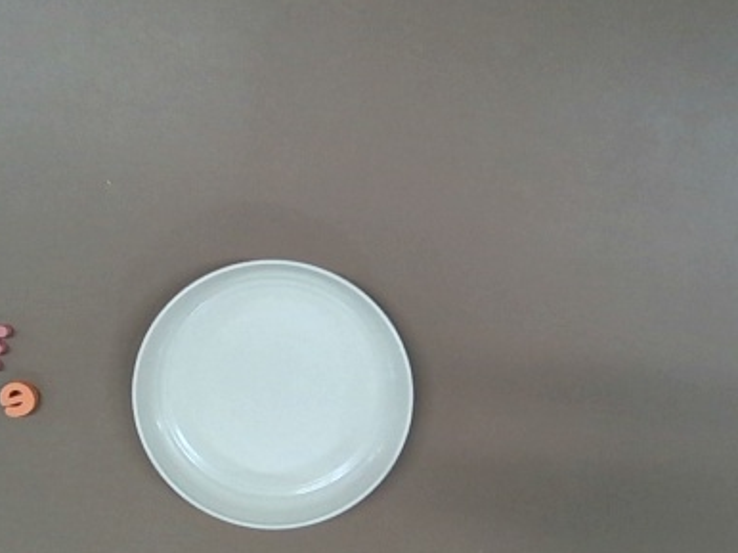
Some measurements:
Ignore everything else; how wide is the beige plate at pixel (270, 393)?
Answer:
20.0 cm.
